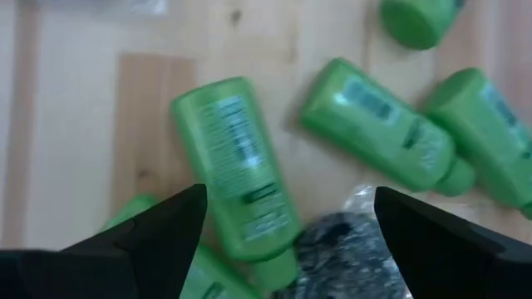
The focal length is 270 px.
Depth aside, aligning with the bright green mini bottle at pixel (x=468, y=108) needs a move of 3.7 in to the right and 1.1 in up.
For the fingertips to be even with the bright green mini bottle at pixel (x=468, y=108), the arm must advance 1.7 in.
